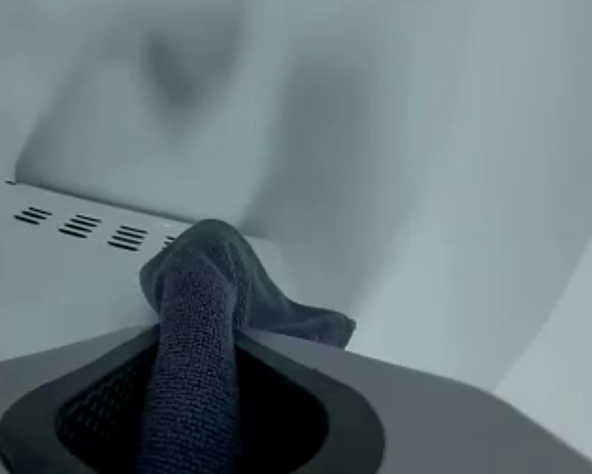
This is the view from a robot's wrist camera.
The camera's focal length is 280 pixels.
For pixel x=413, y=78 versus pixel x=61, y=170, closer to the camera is pixel x=61, y=170.
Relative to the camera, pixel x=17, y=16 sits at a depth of thirteen centimetres.
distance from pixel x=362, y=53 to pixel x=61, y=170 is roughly thirty-two centimetres
